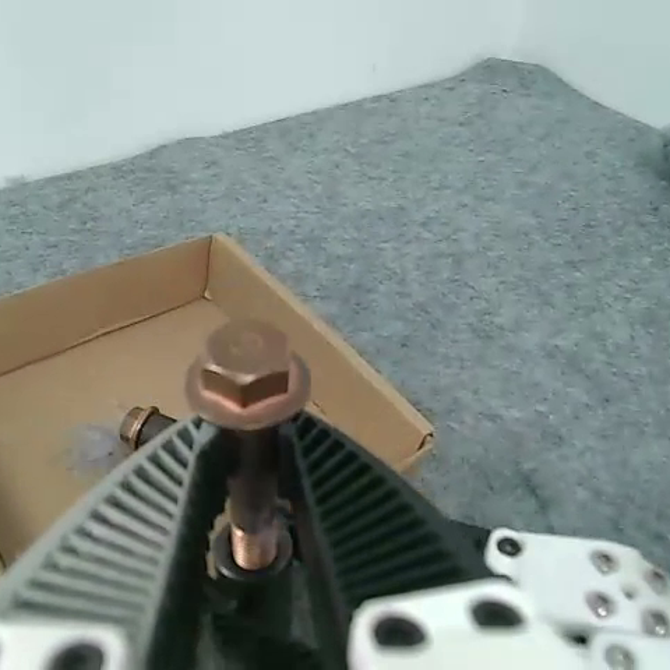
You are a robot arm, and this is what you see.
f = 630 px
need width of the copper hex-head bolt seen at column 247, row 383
0.8 inches
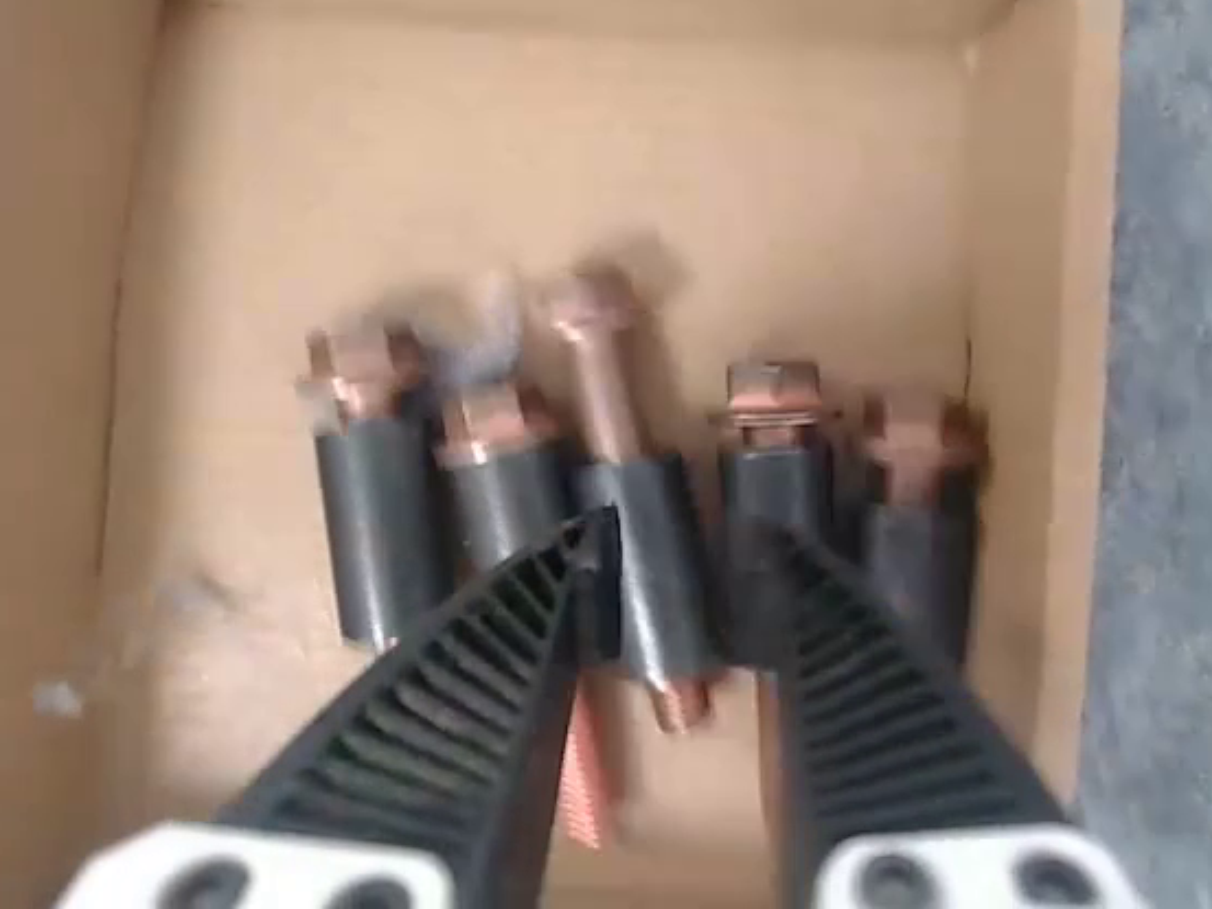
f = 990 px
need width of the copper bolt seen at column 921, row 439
0.8 inches
